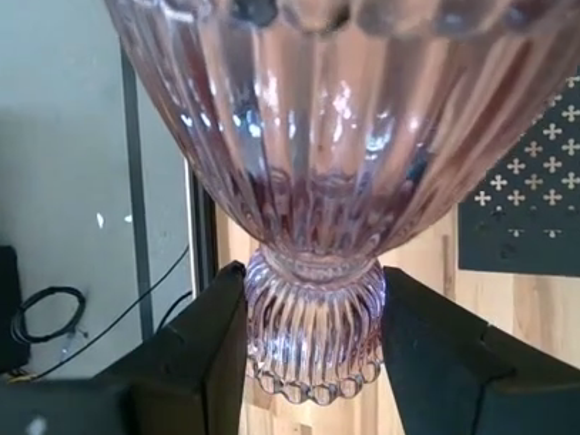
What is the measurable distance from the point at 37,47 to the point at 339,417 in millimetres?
2111

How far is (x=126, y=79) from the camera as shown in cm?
172.2

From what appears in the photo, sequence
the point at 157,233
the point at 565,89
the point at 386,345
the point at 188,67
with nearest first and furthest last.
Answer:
1. the point at 188,67
2. the point at 386,345
3. the point at 565,89
4. the point at 157,233

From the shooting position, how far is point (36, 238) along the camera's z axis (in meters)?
2.112

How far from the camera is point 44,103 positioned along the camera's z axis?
1.968 meters

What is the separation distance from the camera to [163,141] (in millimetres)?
1665

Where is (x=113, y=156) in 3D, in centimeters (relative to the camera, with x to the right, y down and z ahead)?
(-70.4, -24.4, 179.8)

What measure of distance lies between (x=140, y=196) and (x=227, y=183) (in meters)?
1.772

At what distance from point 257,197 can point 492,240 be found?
20.0 centimetres

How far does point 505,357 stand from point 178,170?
5.396ft

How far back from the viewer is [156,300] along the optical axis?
1.769m

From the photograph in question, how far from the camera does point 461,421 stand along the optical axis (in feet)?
0.222

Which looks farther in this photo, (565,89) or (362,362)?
(565,89)

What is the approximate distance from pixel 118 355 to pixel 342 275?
2.045 meters

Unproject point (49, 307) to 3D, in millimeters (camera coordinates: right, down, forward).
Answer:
(-1124, 418, 2099)

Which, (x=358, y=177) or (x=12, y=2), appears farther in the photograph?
(x=12, y=2)

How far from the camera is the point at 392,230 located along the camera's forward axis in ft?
0.257

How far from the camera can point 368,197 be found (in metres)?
0.071

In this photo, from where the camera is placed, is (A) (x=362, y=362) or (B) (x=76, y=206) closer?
(A) (x=362, y=362)

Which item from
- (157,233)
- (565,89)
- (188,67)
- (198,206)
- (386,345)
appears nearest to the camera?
(188,67)

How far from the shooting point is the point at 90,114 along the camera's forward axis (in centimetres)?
183.5

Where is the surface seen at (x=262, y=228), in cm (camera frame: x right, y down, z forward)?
(-0.5, 0.2, 8.1)

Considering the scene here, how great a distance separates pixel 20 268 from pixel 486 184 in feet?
7.978
